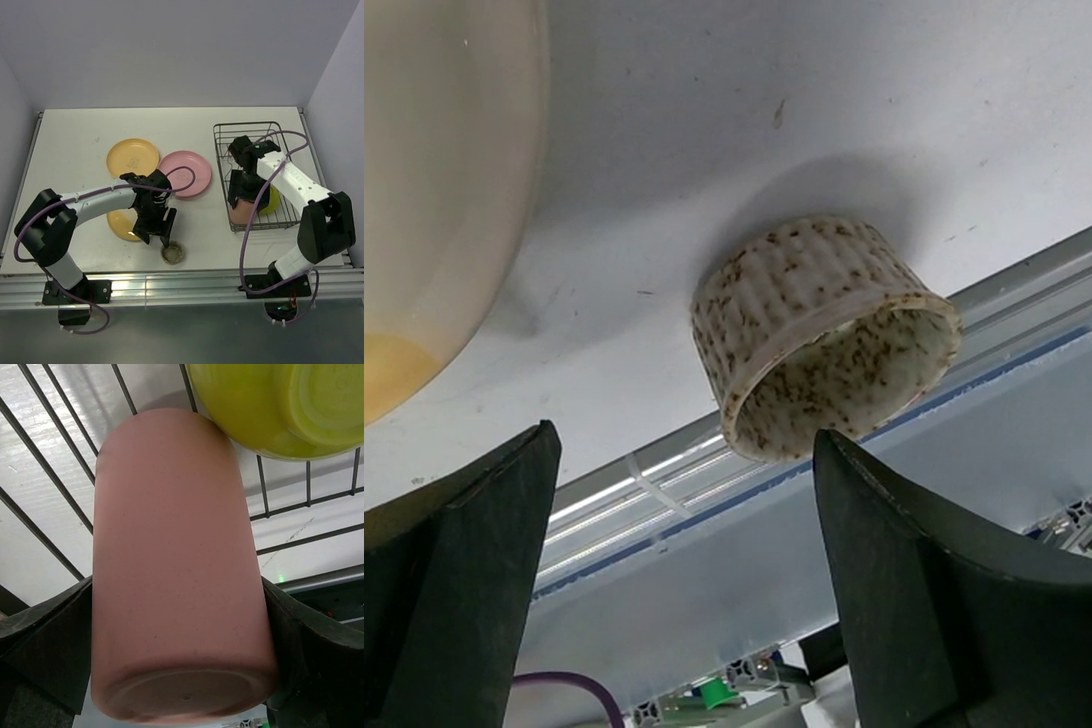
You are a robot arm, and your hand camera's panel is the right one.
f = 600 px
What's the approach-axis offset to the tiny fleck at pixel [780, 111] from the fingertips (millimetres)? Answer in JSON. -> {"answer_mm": 50}
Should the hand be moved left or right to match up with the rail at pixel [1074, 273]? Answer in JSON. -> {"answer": "right"}
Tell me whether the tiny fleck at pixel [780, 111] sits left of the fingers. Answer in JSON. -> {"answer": false}
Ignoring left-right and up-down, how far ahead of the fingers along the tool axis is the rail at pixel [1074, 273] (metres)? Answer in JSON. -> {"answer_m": 0.102}
